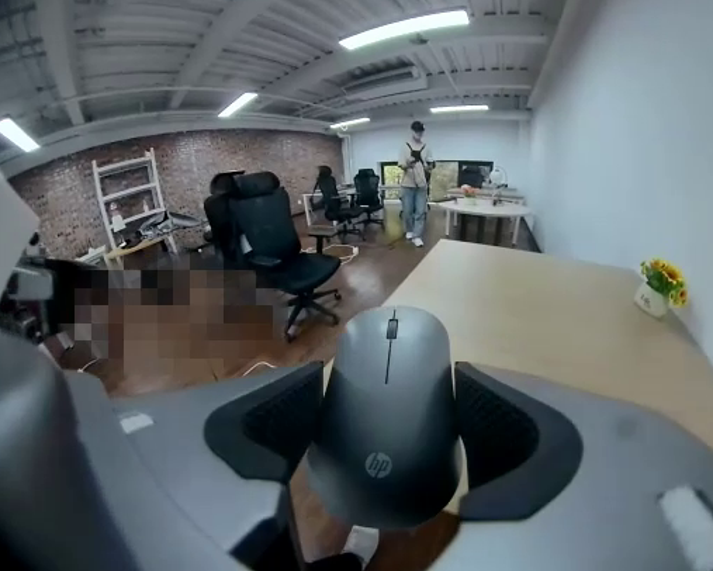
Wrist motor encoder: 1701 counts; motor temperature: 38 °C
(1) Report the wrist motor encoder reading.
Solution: 1701 counts
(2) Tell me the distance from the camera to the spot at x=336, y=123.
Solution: Approx. 5.43 m.
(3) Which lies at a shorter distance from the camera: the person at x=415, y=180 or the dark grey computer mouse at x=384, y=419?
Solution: The dark grey computer mouse.
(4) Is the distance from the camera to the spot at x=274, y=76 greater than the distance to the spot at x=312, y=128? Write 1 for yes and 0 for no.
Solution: 0
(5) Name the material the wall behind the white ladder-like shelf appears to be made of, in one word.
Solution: Brick
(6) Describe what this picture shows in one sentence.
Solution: A gripper holds a computer mouse beside a light wooden table in an office with black swivel chairs, while someone in a cap stands in the background.
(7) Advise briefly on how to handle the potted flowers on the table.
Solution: Grip the pot gently, keeping it upright.
